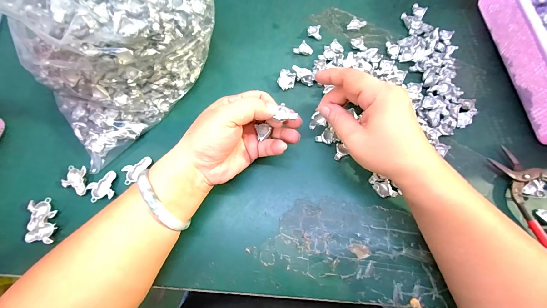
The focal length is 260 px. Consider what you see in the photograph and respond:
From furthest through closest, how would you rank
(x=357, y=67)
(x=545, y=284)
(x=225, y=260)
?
(x=357, y=67) > (x=225, y=260) > (x=545, y=284)

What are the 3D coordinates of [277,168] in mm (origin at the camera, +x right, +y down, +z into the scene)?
(5, 16, 294)

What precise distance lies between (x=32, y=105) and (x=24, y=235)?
0.163 m

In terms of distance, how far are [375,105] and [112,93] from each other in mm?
264

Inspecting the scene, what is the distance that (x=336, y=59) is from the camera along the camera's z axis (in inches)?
12.78

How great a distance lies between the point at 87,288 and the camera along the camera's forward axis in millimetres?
201

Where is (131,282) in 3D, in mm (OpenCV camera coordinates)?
(-122, 111, 220)

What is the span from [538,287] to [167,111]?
38.1 centimetres

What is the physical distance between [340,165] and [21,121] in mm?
392

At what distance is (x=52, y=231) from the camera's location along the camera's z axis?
10.63 inches

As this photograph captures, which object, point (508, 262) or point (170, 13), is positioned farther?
point (170, 13)

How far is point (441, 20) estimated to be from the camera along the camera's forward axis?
0.352 metres

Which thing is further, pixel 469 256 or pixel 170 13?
pixel 170 13

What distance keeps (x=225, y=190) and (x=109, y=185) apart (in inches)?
5.11

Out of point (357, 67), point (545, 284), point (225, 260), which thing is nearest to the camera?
point (545, 284)

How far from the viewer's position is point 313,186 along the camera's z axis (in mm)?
286

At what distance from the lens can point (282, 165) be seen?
0.295 metres

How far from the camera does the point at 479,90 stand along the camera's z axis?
0.316m

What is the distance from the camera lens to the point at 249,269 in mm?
262

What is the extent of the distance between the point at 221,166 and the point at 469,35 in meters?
0.365

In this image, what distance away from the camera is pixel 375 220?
10.73 inches

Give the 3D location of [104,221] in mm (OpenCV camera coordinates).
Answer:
(-146, 58, 221)

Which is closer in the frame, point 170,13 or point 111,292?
point 111,292
